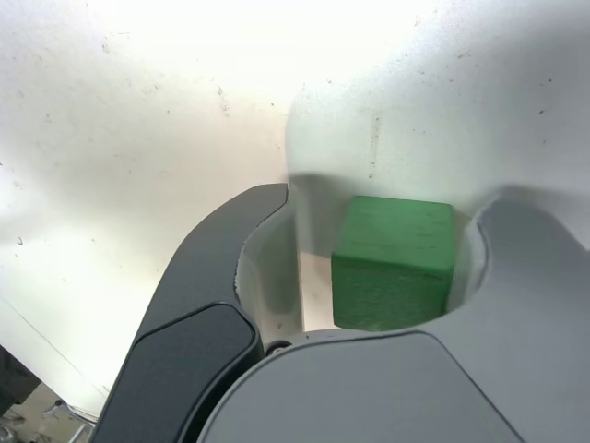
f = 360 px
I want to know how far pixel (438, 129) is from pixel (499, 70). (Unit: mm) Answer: 25 millimetres
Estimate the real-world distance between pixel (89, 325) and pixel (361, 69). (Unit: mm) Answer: 314 millimetres
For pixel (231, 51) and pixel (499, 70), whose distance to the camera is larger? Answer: pixel (231, 51)
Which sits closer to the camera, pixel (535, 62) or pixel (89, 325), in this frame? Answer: pixel (535, 62)
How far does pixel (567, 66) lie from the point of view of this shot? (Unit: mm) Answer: 105 millimetres
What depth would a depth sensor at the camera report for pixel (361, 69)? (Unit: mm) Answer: 123 millimetres
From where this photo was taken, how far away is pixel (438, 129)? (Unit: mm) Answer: 126 millimetres
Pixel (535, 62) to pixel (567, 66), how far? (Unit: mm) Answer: 9 millimetres
